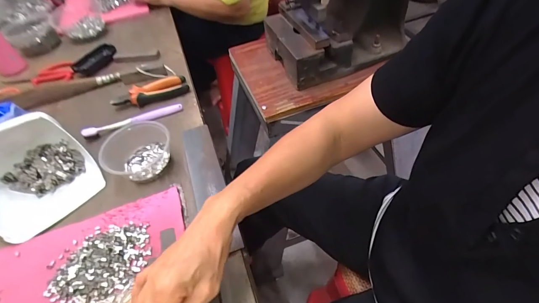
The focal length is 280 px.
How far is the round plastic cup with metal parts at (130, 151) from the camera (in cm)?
46.1
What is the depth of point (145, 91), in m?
0.577
